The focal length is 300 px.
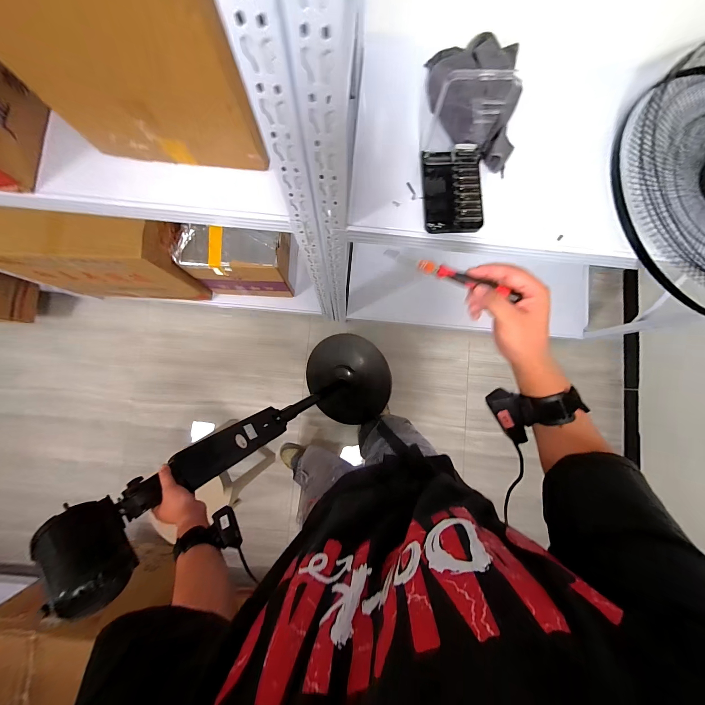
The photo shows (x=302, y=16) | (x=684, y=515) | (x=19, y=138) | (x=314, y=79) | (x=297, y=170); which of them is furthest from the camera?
(x=684, y=515)

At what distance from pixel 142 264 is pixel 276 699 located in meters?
1.100

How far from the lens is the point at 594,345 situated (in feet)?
4.807

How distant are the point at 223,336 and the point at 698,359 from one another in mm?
1948

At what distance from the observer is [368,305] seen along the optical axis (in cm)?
135.5

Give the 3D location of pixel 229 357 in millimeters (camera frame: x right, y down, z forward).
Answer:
(-605, 25, 1459)

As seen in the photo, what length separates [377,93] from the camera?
1.958ft

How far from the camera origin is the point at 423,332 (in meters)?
1.421

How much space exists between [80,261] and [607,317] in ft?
7.192

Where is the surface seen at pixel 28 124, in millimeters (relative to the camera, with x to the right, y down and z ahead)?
(-577, -407, 529)

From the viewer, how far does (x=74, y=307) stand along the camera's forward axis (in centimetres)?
143.8

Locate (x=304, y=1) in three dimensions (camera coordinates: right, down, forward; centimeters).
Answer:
(-3.8, -27.7, 23.4)

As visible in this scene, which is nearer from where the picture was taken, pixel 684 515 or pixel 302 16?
pixel 302 16

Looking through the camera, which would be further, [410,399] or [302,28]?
[410,399]

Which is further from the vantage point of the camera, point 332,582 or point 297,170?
point 297,170

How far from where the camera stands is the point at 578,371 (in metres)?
1.515

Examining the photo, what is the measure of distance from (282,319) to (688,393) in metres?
1.668

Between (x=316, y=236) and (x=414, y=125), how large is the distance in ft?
0.926

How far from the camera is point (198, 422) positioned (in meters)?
1.464

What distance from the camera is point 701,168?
57.2 centimetres

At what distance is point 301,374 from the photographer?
141.3 cm

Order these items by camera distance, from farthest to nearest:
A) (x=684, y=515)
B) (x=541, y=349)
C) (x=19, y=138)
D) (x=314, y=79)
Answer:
(x=684, y=515) → (x=19, y=138) → (x=541, y=349) → (x=314, y=79)

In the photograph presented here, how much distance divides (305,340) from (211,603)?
1.057 meters
